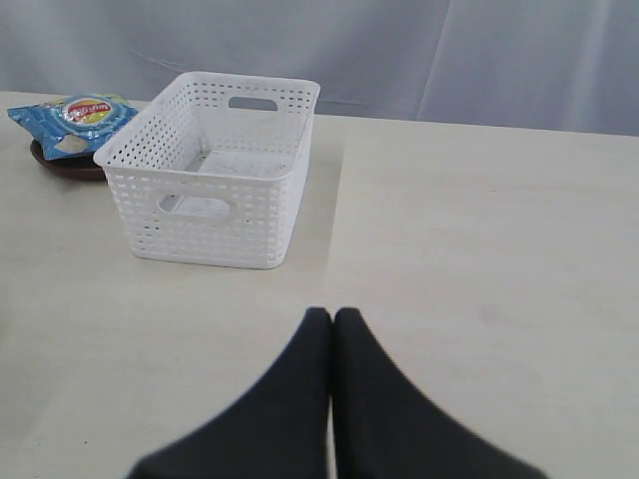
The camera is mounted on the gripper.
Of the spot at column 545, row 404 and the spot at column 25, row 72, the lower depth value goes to the spot at column 545, row 404.
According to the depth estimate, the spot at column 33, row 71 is 94.4 centimeters from the camera.
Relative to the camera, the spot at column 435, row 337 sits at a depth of 34.5 centimeters.
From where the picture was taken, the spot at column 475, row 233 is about 45.2 centimeters away.
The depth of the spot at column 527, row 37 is 84.5 centimeters.
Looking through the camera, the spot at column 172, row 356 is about 32.6 centimeters away.
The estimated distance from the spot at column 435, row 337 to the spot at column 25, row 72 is 94.8 centimeters.
